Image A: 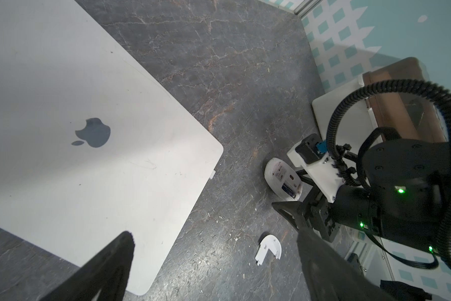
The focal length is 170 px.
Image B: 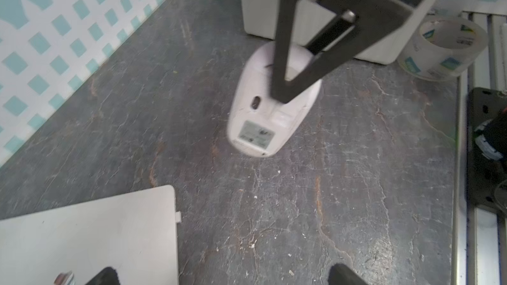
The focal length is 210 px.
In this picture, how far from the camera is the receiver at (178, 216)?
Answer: It's roughly 31.2 cm from the lens.
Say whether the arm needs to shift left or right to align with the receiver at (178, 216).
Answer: Left, I think.
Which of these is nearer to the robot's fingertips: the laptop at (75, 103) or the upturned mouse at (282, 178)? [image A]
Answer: The laptop sits closer.
